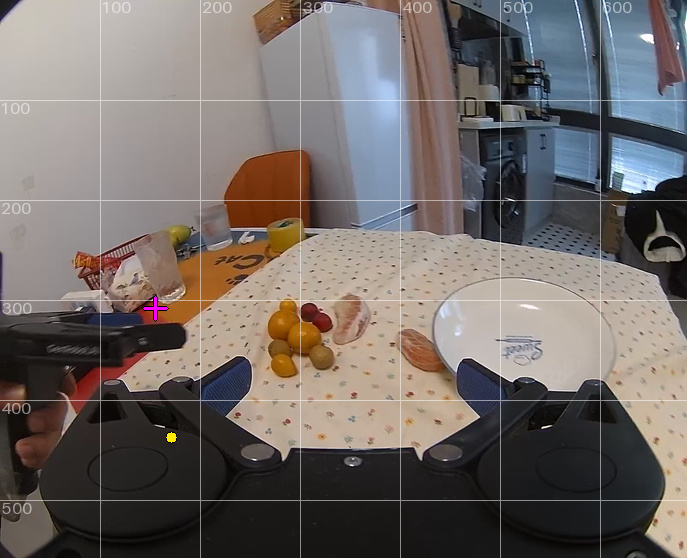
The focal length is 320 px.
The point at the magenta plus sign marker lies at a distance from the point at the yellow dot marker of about 583 mm.
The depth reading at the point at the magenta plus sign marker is 528 mm.
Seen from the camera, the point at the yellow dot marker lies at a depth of 55 mm.
